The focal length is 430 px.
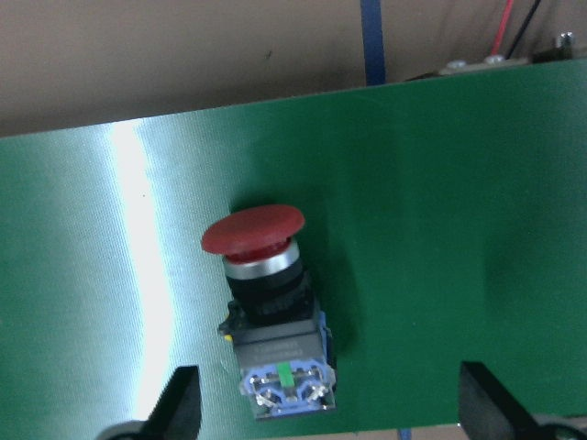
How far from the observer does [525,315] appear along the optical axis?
17.9cm

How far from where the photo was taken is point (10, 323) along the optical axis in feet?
0.641

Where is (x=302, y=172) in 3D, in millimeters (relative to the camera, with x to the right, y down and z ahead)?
(3, -19, 171)

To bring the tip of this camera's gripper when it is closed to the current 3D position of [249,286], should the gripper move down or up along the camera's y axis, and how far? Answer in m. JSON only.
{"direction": "up", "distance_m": 0.034}

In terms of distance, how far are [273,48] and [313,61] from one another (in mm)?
22

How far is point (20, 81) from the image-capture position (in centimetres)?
23.9

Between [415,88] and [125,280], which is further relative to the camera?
[125,280]

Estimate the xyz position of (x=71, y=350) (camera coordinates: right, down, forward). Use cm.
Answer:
(-10.3, 6.0, 19.6)

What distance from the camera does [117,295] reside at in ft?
0.620

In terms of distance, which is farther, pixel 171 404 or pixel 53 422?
pixel 53 422

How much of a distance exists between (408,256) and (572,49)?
0.321 feet

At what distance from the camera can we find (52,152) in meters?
0.174

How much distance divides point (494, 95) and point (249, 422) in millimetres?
174

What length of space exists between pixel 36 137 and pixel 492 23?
222 mm

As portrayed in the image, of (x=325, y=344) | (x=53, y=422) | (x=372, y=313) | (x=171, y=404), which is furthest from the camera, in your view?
(x=53, y=422)

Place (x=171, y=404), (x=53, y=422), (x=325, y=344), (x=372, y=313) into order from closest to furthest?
1. (x=171, y=404)
2. (x=325, y=344)
3. (x=372, y=313)
4. (x=53, y=422)

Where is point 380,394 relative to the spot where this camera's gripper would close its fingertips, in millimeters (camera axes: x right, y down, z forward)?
(26, 21, 31)

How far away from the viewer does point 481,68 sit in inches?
6.22

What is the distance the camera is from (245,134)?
6.60 inches

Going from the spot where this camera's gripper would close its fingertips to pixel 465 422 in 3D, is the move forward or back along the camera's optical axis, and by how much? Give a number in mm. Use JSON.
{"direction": "back", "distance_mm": 20}

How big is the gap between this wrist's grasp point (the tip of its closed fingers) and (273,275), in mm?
43

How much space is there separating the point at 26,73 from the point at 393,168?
8.32 inches

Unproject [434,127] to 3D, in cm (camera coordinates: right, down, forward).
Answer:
(5.3, -3.5, 16.3)

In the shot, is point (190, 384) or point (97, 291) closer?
point (190, 384)

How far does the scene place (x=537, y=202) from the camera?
0.168 m

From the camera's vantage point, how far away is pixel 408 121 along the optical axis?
0.163 metres

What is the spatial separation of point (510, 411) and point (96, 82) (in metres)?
0.244
